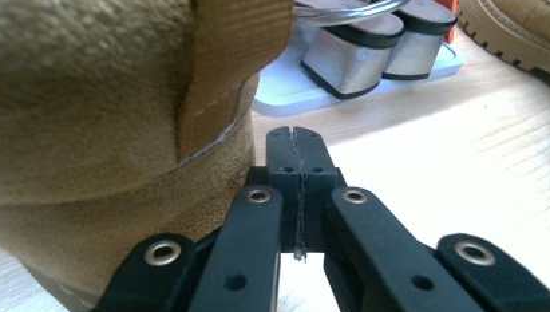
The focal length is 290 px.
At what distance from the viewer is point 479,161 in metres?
0.23

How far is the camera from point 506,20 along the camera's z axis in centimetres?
31.6

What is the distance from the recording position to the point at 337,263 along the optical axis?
78 millimetres

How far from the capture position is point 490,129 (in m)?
0.25

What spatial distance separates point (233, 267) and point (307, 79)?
0.20 metres

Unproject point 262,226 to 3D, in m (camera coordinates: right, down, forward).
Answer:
(-0.003, 0.016, 0.066)

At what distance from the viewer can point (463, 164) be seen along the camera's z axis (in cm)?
22.2

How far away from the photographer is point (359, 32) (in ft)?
0.61

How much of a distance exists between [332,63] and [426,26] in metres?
0.07

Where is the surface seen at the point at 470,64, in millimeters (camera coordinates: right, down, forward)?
(210, -98, 312)

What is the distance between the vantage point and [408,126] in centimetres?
23.6

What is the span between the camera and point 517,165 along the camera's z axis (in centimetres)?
23.2

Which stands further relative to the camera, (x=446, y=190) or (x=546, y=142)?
(x=546, y=142)

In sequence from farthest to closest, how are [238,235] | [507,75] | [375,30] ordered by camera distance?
1. [507,75]
2. [375,30]
3. [238,235]

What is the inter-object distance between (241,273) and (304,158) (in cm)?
5.0

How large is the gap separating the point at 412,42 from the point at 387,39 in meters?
0.05

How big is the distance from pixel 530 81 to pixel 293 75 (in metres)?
0.27

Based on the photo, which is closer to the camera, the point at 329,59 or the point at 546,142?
the point at 329,59

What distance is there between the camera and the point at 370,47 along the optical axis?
7.50 inches

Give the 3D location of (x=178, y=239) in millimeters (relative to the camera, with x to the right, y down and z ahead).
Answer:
(-21, 18, 64)

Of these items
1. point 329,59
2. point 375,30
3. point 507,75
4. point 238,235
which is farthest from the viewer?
point 507,75

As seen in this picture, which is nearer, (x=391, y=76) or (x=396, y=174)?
(x=396, y=174)

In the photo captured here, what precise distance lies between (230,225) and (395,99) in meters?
0.23
